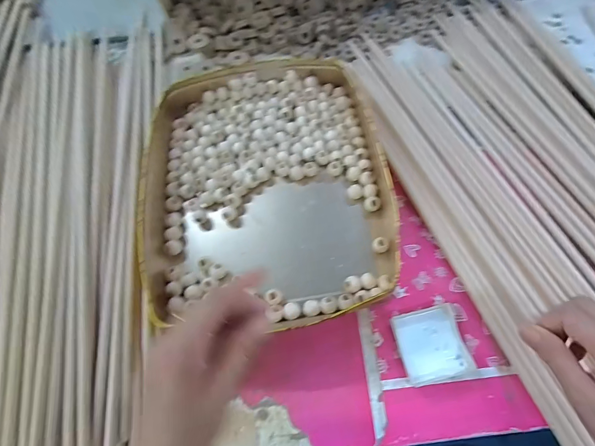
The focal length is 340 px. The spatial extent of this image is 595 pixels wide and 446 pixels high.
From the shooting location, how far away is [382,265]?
40.7 centimetres

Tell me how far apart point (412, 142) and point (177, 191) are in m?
0.34

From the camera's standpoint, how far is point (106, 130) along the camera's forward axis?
517mm

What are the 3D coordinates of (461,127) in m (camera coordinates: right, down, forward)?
(0.247, -0.142, 0.483)

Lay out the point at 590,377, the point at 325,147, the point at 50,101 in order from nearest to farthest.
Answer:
the point at 590,377 → the point at 325,147 → the point at 50,101

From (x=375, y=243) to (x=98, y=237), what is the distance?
1.138 feet

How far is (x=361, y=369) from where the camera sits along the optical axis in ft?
1.23

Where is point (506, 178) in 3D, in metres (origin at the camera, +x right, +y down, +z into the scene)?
(0.290, -0.061, 0.443)

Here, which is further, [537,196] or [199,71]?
[199,71]

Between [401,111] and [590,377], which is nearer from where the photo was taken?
[590,377]

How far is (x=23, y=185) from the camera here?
476 mm

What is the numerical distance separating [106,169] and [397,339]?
0.44m

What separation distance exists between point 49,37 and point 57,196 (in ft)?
1.05

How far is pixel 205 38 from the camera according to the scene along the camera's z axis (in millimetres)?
580

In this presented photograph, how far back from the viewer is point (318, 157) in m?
0.47

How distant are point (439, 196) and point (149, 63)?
51.2cm

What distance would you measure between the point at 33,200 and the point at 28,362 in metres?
0.21

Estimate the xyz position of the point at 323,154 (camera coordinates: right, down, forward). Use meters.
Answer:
(0.038, -0.097, 0.471)

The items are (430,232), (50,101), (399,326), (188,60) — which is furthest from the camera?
(188,60)

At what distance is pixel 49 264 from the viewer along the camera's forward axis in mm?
425

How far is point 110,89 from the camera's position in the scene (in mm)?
553

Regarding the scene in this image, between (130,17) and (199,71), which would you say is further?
(130,17)

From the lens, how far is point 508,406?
340mm
